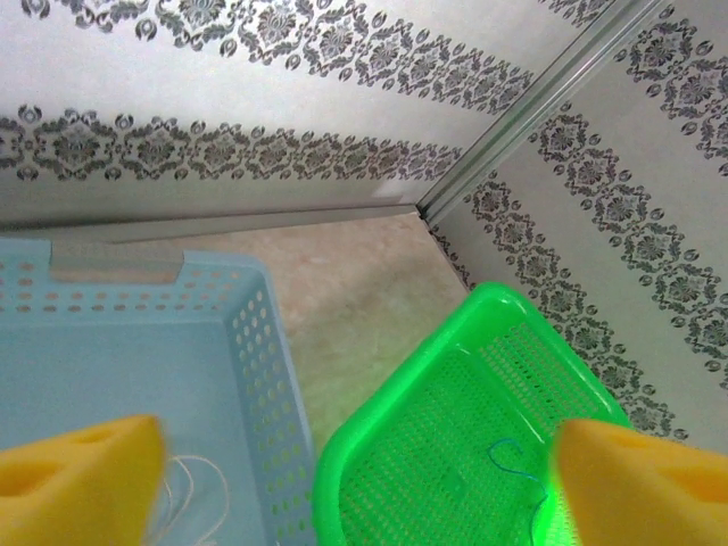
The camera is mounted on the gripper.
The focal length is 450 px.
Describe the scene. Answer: Two plastic baskets, one light blue and one bright green, sit in a corner with a thin string or cable piece in each. The walls behind them are pale with dark ornamental patterned bands. Blurry yellow gripper fingers show at the lower edges of the photo.
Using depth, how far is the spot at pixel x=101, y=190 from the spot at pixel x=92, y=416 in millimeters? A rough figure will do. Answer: 192
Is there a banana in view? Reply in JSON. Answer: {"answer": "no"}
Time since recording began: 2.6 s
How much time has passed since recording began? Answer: 2.6 seconds
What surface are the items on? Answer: They are on a beige, marble-like surface.
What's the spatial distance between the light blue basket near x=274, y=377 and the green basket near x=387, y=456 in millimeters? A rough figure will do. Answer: 158
